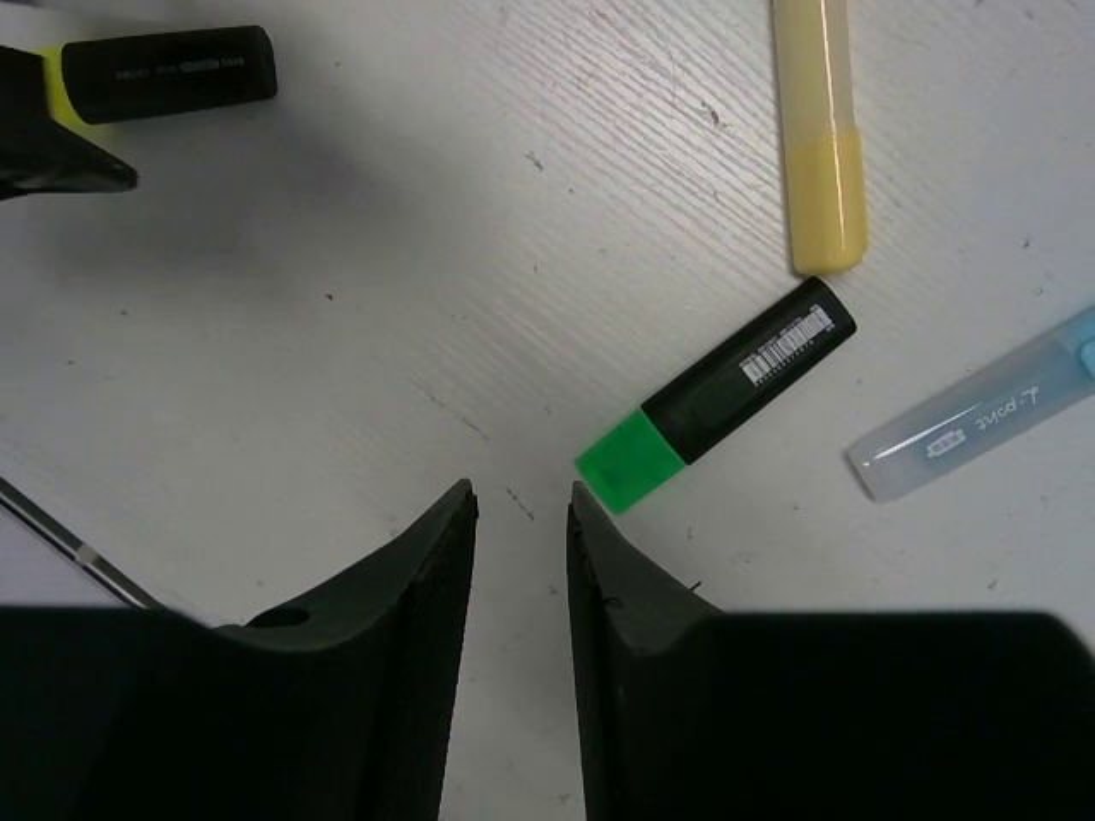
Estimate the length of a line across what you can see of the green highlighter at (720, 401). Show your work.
True size ≈ 2.6 cm
Edges: (693, 366), (740, 427)
Apparent size = √((740 − 693)² + (427 − 366)²) = 77 px
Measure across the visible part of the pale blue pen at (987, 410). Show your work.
True size ≈ 2.3 cm
Edges: (969, 378), (1003, 439)
Apparent size = √((1003 − 969)² + (439 − 378)²) = 70 px
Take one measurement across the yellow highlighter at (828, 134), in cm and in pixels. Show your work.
True size ≈ 2.2 cm
Edges: (784, 138), (857, 133)
Apparent size = √((857 − 784)² + (138 − 133)²) = 73 px
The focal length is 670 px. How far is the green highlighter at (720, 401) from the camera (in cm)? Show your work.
Depth = focal length × true size / apparent size = 670 × 2.6 / 77 = 22.6 cm
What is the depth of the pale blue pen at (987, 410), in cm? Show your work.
Depth = focal length × true size / apparent size = 670 × 2.3 / 70 = 22.0 cm
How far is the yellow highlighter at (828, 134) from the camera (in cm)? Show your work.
Depth = focal length × true size / apparent size = 670 × 2.2 / 73 = 20.2 cm
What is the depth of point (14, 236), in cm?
27.0
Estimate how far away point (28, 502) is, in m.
0.30
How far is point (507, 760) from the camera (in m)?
0.28
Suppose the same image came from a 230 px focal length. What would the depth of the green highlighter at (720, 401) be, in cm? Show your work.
Depth = focal length × true size / apparent size = 230 × 2.6 / 77 = 7.8 cm
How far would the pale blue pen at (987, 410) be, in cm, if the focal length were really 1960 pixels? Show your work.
Depth = focal length × true size / apparent size = 1960 × 2.3 / 70 = 64.4 cm
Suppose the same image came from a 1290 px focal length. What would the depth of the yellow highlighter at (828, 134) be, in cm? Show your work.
Depth = focal length × true size / apparent size = 1290 × 2.2 / 73 = 38.9 cm
